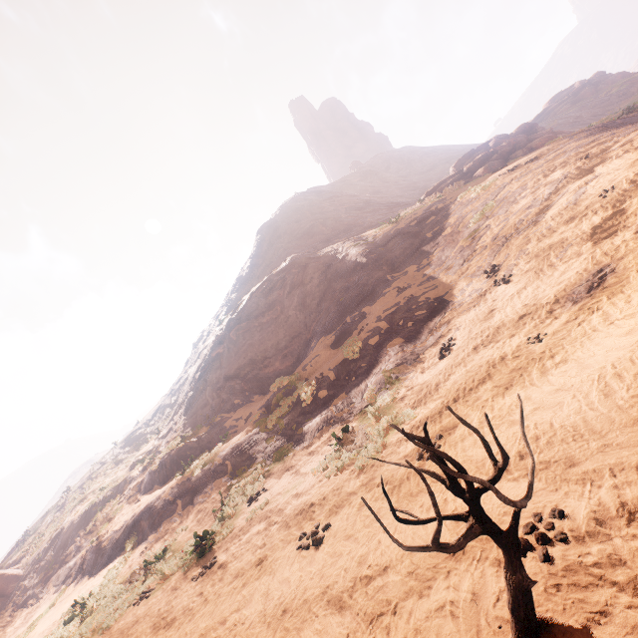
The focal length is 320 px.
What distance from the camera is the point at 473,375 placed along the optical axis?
759 centimetres

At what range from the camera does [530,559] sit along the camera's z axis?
313 centimetres

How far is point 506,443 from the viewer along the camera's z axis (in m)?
4.92

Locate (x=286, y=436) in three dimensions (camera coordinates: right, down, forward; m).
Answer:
(-1.33, 4.81, 13.09)

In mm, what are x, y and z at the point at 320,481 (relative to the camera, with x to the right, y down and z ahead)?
(40, 4395, 8602)

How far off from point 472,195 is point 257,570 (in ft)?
56.7

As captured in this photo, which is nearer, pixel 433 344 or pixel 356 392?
pixel 433 344

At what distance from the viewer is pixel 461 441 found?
5789 mm

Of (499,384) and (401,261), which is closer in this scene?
(499,384)

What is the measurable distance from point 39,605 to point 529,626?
2733cm

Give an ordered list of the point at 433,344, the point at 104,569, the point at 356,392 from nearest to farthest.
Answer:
the point at 433,344 < the point at 356,392 < the point at 104,569

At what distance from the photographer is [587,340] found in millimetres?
5527

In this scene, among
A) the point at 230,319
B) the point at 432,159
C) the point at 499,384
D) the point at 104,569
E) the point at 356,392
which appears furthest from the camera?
the point at 432,159

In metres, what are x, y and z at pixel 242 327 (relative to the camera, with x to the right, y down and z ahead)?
(-5.80, 0.64, 24.28)

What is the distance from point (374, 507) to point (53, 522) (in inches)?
1517

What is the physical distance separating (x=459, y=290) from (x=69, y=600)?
22264 millimetres

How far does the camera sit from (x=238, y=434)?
1600 cm

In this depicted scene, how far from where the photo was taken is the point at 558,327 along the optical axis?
254 inches

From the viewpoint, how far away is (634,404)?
3902mm

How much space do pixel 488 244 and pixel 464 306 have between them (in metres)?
3.12

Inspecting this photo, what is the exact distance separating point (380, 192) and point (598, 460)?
52.0m

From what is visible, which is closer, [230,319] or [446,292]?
[446,292]

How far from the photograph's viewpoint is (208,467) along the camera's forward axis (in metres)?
14.9
